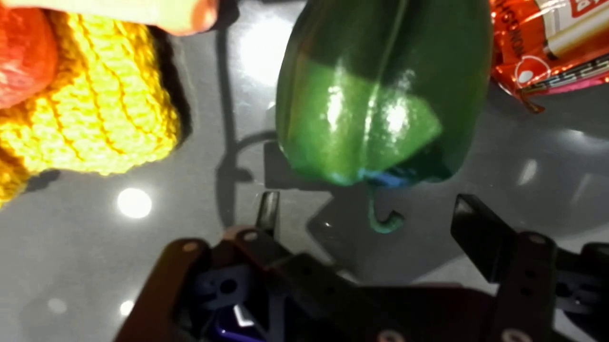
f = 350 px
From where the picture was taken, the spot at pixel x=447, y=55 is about 10.8 cm away.
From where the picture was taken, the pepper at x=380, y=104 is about 10.8 cm away.
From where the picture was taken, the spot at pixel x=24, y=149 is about 18.6 cm away.
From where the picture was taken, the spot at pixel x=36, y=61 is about 14.6 cm away.
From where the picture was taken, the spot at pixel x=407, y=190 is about 20.9 cm away.
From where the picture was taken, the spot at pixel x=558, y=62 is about 15.0 cm away.
